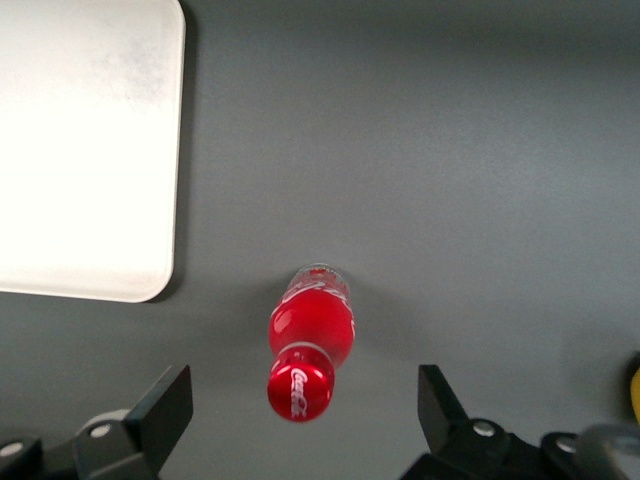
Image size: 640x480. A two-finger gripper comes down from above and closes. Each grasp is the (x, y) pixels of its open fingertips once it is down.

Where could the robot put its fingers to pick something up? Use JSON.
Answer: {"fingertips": [[251, 353], [354, 369]]}

